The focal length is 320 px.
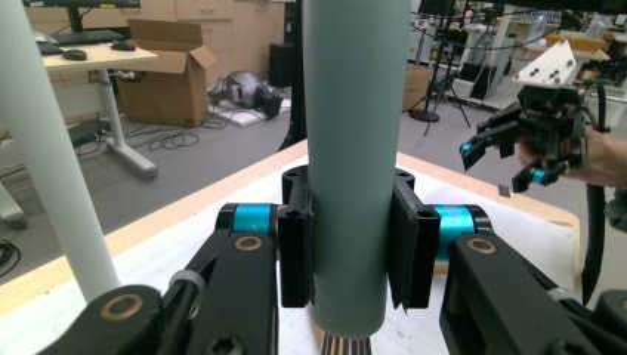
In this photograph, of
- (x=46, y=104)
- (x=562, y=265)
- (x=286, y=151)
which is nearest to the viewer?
(x=46, y=104)

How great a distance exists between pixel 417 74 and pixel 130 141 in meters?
2.44

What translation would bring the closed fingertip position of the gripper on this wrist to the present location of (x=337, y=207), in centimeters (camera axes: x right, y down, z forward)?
(-0.3, 0.1, -2.8)

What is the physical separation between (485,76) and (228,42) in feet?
8.73

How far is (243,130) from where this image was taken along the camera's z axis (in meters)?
2.38

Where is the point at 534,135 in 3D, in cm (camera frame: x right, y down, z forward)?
(27.2, -5.1, 39.3)

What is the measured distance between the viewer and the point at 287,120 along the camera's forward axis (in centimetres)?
262.6

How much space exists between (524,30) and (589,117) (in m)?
3.71

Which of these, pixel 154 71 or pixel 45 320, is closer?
pixel 45 320

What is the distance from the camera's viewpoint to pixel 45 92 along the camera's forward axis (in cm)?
13.0

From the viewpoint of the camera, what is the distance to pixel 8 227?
1334 mm

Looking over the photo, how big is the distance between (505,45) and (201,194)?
379.6 centimetres

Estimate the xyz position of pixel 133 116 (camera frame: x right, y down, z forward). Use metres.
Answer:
(-1.332, -0.449, 2.363)

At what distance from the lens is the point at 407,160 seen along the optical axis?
75.6 centimetres

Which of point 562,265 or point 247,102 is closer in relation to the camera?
point 562,265

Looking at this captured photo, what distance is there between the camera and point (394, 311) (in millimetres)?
382

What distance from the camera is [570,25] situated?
348.8cm

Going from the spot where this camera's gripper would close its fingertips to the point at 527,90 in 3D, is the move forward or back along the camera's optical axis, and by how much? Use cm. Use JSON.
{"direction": "forward", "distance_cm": 25.6}

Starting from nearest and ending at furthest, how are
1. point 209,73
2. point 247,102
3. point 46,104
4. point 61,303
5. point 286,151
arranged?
point 46,104 < point 61,303 < point 286,151 < point 247,102 < point 209,73

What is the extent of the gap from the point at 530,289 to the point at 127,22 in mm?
2779

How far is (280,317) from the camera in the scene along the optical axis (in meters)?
0.36

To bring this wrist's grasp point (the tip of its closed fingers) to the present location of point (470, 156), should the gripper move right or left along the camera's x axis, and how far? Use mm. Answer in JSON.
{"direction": "right", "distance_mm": 192}

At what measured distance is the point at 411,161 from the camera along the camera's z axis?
0.75 m

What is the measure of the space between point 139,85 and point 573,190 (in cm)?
298.6

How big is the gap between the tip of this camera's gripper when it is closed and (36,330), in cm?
39.3

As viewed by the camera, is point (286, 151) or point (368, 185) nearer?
point (368, 185)

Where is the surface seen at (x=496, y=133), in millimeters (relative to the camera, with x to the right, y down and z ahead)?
(233, -55, 408)
